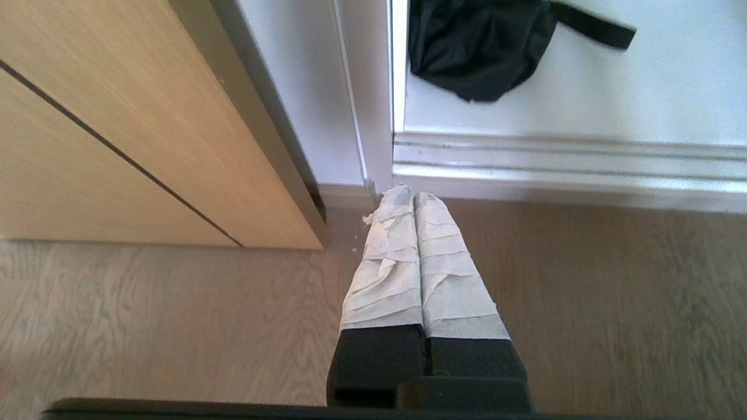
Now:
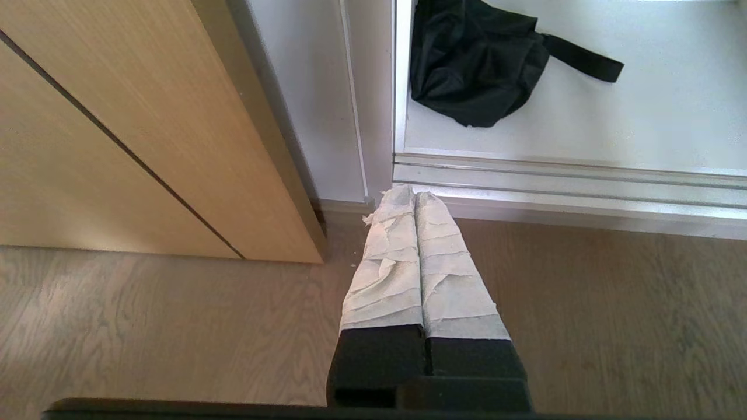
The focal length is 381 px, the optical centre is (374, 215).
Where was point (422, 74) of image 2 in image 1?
[421, 47]
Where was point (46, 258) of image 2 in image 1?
[43, 250]
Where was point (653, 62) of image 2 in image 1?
[667, 27]
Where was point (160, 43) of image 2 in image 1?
[127, 29]
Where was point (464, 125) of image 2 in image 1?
[467, 100]
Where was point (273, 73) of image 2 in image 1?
[260, 55]
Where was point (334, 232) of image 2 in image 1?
[333, 216]
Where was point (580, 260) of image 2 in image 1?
[588, 239]
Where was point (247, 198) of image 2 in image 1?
[240, 189]
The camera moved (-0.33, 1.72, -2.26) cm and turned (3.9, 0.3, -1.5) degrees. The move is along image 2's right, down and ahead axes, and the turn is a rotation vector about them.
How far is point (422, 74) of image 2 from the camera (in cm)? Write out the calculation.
In image 1: (421, 47)
Lens distortion: small
Without the rotation = (421, 47) rotated by (-3.9, -0.3, 1.5) degrees = (422, 78)
Shift in y = 78 - 74 = 4 px, too small to triangulate
Estimated depth ≈ 72.6 cm
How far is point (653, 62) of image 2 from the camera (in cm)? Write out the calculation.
In image 1: (667, 27)
Lens distortion: small
Without the rotation = (667, 27) rotated by (-3.9, -0.3, 1.5) degrees = (660, 66)
Shift in x = 660 - 653 = 7 px, too small to triangulate
Estimated depth ≈ 84.7 cm
